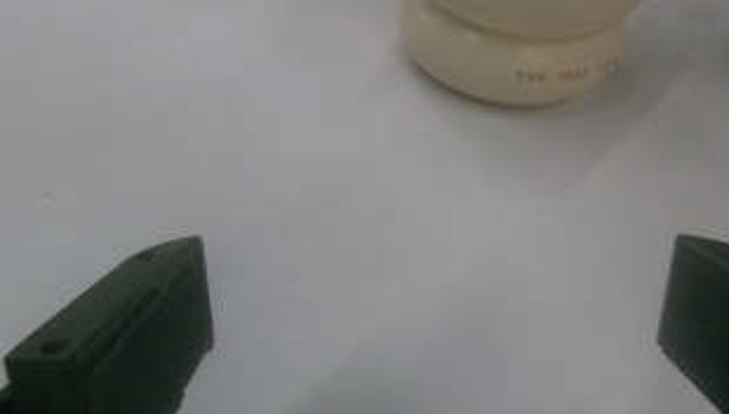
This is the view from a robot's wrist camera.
Q1. From this vantage point, how far off is the point at (262, 342)?
A1. 0.144 m.

Q2. Pick the farther one: the point at (605, 283) or the point at (368, 43).
A2. The point at (368, 43).

Q3. Find how much deeper the point at (471, 59) is than the point at (273, 377) in this image.
A3. 0.066 m.

Q4. camera to the point at (337, 1) distance pls
A4. 0.277 m.

Q5. Distance of the point at (466, 107) from the lens?
A5. 0.220 m.

